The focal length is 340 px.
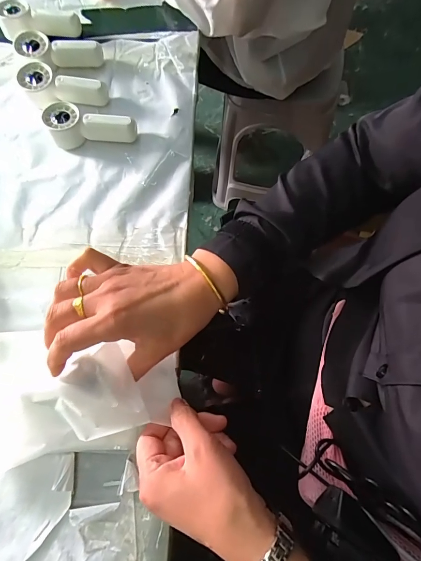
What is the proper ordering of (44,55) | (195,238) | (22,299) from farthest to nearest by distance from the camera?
1. (195,238)
2. (44,55)
3. (22,299)

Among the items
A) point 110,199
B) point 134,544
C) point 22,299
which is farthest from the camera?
point 110,199

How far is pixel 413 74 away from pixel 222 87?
1117mm

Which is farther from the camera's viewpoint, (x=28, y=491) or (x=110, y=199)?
(x=110, y=199)

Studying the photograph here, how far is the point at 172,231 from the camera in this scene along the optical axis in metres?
0.40

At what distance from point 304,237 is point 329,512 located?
9.07 inches

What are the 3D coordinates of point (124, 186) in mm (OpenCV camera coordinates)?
(-105, -114, 418)

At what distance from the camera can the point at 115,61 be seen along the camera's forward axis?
48.7 cm

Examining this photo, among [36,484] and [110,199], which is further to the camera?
[110,199]

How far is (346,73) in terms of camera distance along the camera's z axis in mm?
1375

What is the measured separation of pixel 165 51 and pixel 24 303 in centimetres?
39.8

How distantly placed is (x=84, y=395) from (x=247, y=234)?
19.9cm

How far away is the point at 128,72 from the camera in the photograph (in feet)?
1.57

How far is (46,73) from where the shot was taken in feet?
1.45

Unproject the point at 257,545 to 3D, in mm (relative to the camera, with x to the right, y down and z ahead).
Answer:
(31, 175, 226)

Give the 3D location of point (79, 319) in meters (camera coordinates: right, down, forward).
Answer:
(-0.107, 0.032, 0.281)

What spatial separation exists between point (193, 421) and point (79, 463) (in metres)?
0.13

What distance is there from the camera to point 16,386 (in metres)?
0.34

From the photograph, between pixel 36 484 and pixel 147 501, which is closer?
pixel 147 501

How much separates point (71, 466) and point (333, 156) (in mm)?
375

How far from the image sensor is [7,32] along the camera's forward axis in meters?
0.49

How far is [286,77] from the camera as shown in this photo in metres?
0.69

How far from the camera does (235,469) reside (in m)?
0.25
